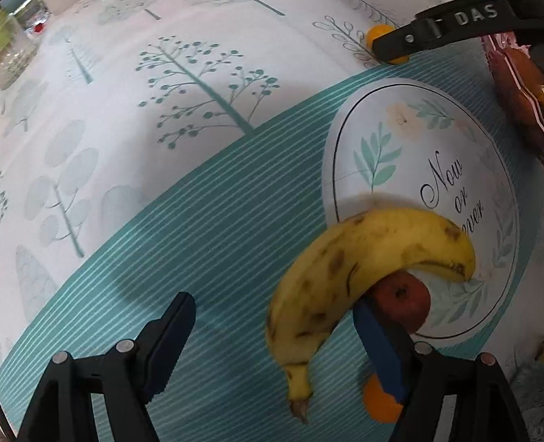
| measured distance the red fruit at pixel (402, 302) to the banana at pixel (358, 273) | 2.8 cm |
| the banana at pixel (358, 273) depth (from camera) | 9.9 cm |
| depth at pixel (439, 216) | 10.9 cm |
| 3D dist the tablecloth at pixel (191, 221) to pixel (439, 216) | 13.1 cm |
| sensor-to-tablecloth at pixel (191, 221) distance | 12.7 cm |
